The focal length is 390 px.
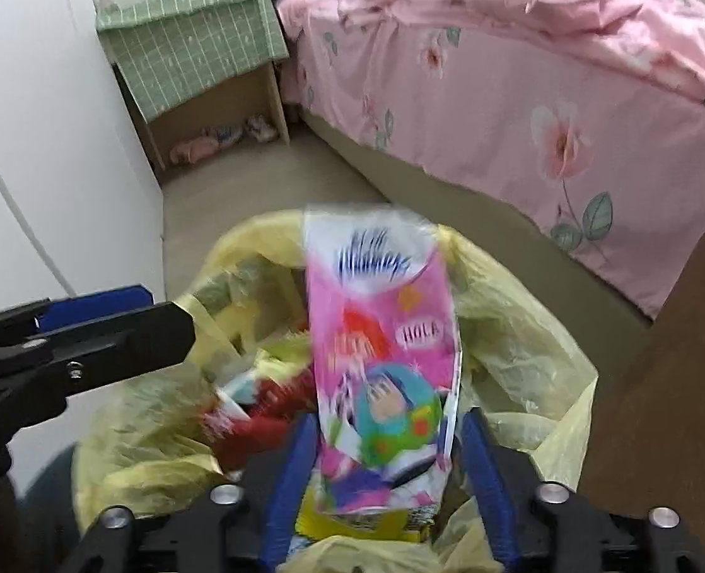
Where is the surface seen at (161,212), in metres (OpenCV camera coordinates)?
(-0.732, -0.293, 1.347)

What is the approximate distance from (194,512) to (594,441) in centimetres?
13.7

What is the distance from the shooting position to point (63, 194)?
54.7 centimetres

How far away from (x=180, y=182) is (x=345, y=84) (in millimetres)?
917

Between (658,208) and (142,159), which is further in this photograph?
(142,159)

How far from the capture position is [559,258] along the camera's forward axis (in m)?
0.497

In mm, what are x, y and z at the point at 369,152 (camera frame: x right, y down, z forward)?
(41, -375, 1048)

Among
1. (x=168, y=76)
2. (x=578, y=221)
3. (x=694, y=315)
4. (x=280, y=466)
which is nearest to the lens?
(x=280, y=466)

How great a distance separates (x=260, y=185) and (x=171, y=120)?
26.29 inches

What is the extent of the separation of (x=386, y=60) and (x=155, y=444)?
81.3 centimetres

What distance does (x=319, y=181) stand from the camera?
1298mm

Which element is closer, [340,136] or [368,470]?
[368,470]

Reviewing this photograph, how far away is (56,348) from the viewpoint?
0.086 m

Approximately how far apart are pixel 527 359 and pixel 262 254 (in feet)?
0.538

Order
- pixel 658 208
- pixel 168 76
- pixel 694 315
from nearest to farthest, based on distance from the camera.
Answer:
1. pixel 694 315
2. pixel 658 208
3. pixel 168 76

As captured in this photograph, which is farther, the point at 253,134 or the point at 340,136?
the point at 253,134

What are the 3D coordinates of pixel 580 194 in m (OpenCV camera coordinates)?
(0.278, -0.121, 0.415)

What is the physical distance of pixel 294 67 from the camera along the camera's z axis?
52.70 inches

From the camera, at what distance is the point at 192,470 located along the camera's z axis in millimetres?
163

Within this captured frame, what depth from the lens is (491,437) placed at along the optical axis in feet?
0.312

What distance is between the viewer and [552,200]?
1.539 ft

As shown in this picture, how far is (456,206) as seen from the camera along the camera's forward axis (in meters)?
0.733
